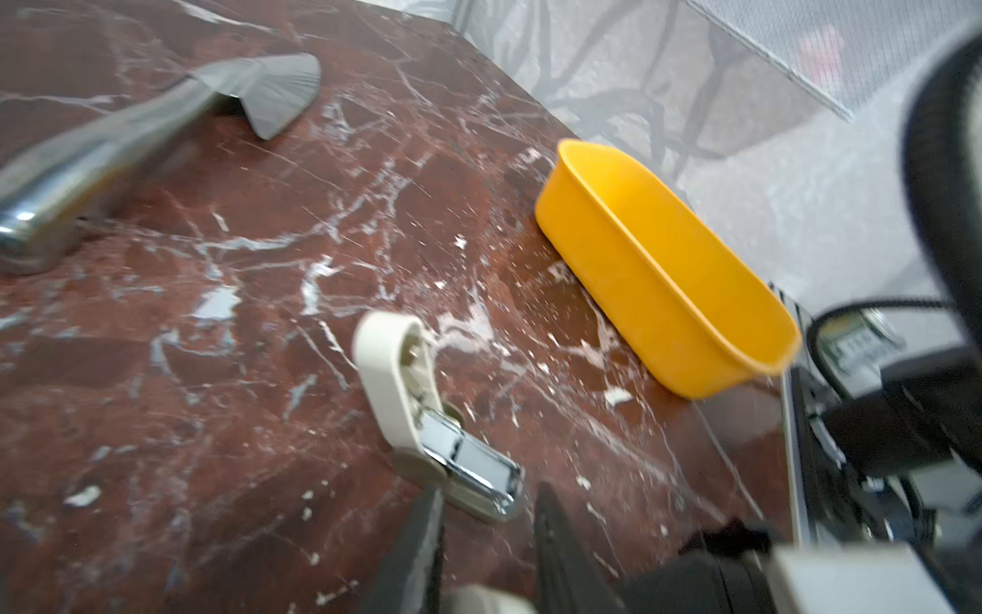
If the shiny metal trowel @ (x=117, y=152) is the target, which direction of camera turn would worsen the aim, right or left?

right

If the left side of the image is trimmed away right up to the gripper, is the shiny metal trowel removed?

yes

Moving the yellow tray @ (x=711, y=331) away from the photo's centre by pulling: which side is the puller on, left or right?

right

